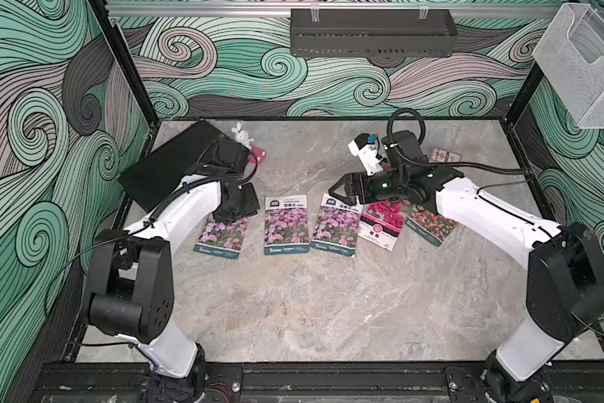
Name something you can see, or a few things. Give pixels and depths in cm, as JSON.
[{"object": "black base rail", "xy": [55, 386], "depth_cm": 75.5}]
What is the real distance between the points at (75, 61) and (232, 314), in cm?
69.0
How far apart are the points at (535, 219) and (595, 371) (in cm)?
52.5
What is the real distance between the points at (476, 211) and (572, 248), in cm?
12.5
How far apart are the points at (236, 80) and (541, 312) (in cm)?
96.7
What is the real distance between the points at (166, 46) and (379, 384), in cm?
99.4
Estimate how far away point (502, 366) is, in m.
0.64
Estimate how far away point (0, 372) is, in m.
0.67
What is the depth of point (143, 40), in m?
1.06
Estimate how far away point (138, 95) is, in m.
1.17
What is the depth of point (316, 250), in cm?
93.6
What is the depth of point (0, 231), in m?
0.67
